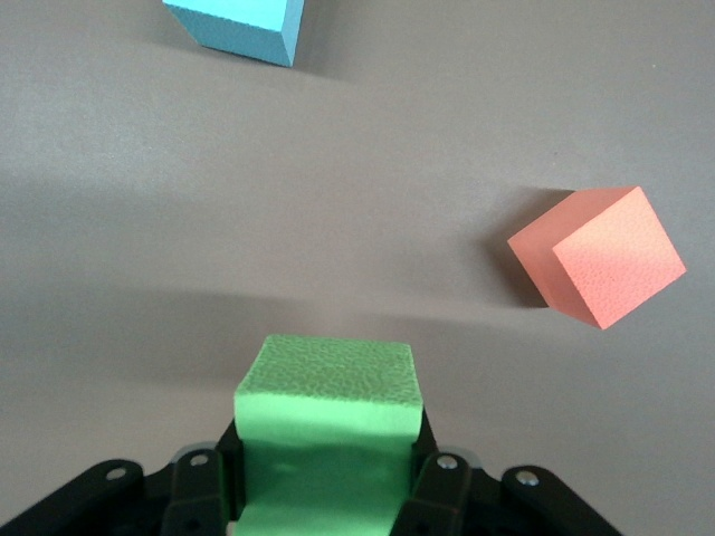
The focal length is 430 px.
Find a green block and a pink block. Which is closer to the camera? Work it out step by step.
Green block: pixel (329, 408), depth ~ 12.4 cm
Pink block: pixel (599, 254), depth ~ 23.5 cm
Compare the depths: 12.4 < 23.5
Closer to the camera: green block
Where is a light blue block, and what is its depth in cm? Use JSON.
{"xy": [254, 28], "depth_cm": 21.8}
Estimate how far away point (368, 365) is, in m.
0.154
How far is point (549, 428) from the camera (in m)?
0.320
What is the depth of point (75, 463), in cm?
29.8
